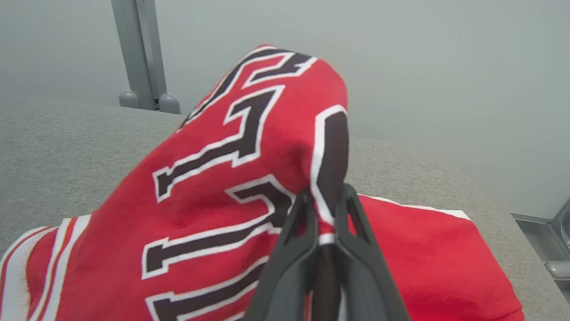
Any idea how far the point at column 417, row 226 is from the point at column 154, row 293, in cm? about 18.1 centimetres
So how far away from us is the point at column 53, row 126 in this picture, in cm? about 36.0 centimetres
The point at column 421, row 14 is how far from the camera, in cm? about 53.3 centimetres
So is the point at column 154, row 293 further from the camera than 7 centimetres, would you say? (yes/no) yes
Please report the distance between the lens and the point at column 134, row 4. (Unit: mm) about 612 millimetres
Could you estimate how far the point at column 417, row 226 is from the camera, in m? about 0.229 metres
